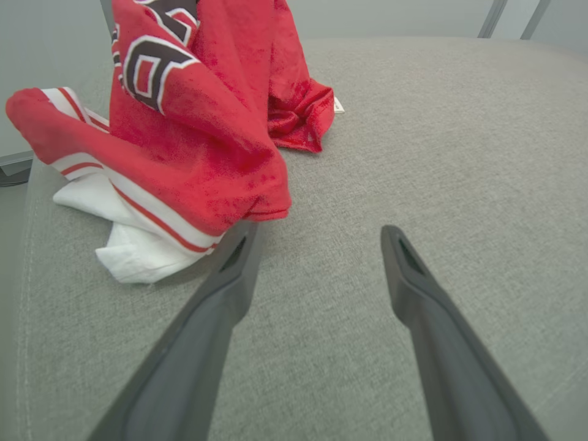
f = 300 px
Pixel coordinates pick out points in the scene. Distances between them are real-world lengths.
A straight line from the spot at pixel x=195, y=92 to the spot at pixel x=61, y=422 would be 6in long.
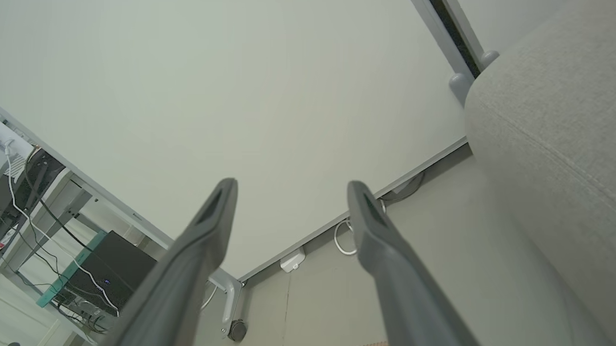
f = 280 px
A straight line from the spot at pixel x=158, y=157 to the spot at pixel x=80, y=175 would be 11in long.
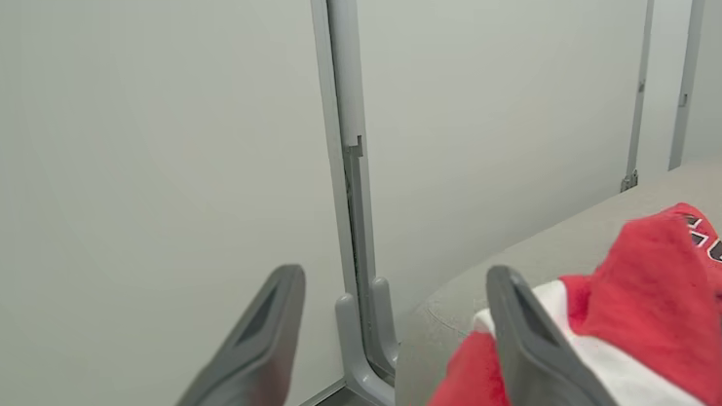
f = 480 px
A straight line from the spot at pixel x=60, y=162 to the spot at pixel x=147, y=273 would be 6in long.
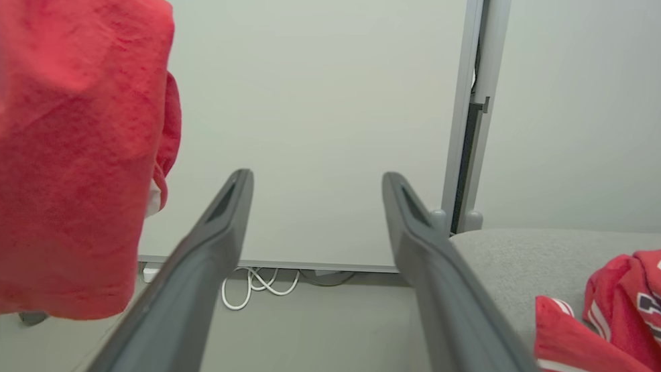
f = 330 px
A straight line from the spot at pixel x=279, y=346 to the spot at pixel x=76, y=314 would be 26in long.
